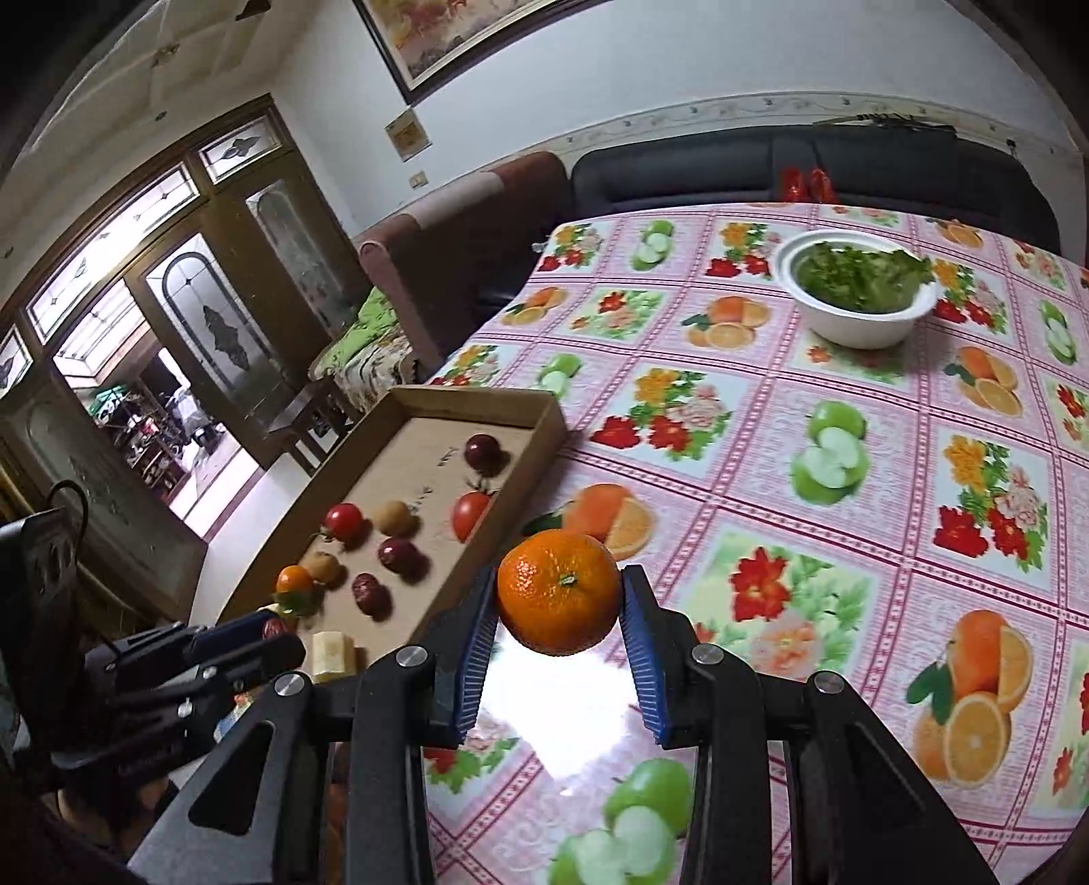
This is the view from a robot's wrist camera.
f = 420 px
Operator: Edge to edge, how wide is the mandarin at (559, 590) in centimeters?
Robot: Around 3.3 centimetres
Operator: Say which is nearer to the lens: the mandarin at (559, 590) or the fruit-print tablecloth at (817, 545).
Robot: The mandarin
